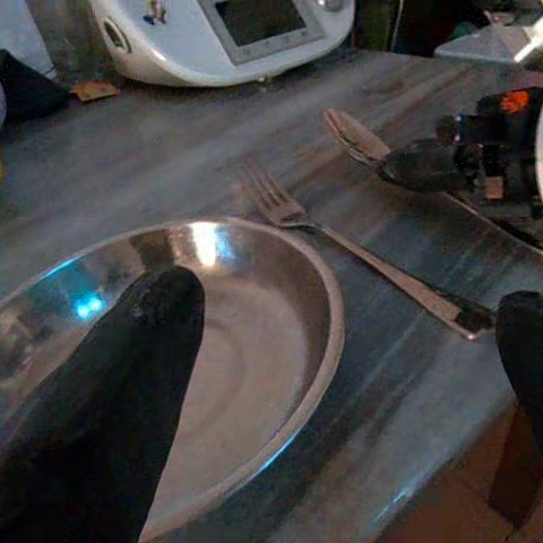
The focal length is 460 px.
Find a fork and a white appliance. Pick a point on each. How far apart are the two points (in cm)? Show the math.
Fork: pixel (458, 313), depth ≈ 20.3 cm
White appliance: pixel (164, 42), depth ≈ 43.2 cm
Offset in the image plane ≈ 31.2 cm
Depth offset = 43.2 - 20.3 = 22.9 cm
Distance = sqrt(offset in the image plane^2 + depth offset^2) = sqrt(31.2^2 + 22.9^2) = 38.7 cm
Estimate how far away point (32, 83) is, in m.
0.499
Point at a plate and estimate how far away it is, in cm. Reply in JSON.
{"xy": [267, 359], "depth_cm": 19.5}
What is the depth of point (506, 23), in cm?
19.6
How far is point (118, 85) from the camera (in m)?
0.555
